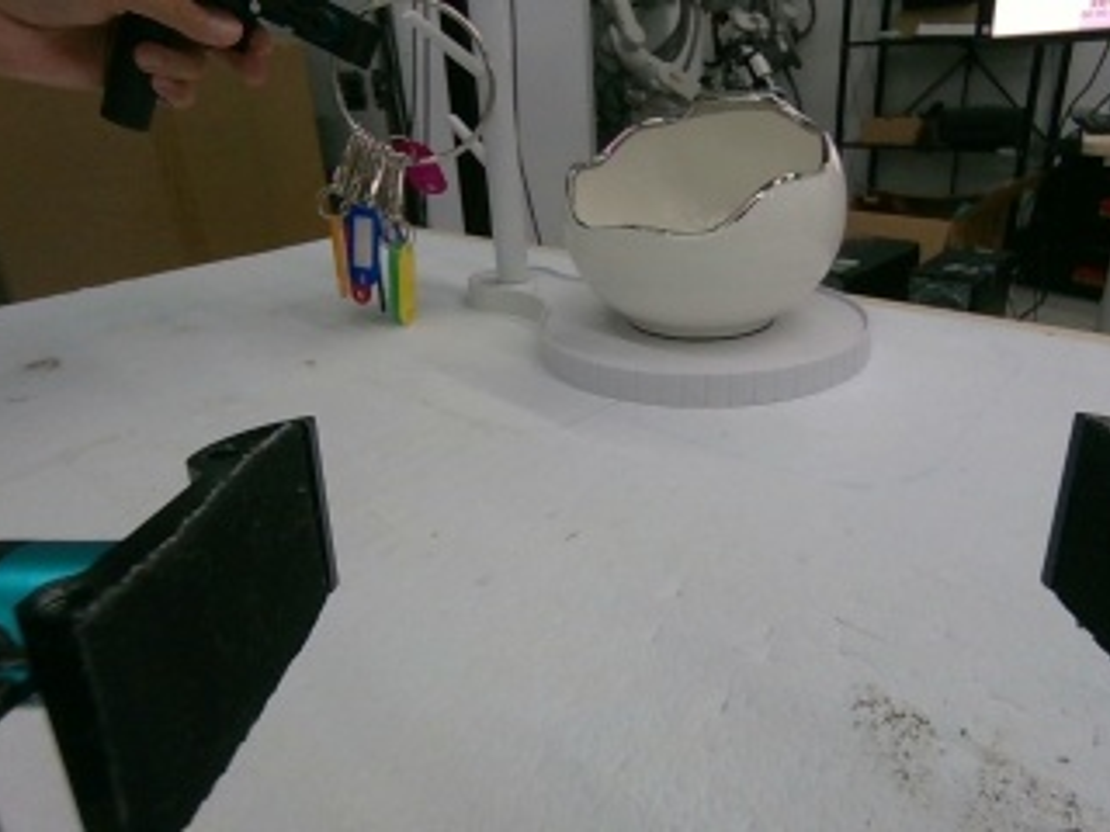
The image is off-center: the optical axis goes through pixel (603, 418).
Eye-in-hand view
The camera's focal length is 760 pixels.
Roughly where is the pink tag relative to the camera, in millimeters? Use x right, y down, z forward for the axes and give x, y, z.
(-103, -139, 430)

